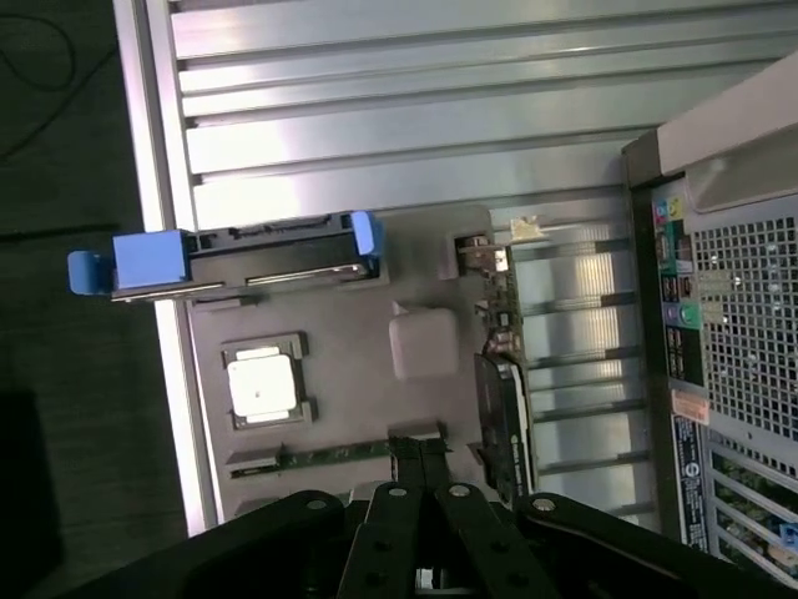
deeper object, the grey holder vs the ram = ram
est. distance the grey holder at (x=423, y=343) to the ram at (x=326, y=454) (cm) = 16.9
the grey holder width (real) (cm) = 2.8
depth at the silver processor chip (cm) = 33.0
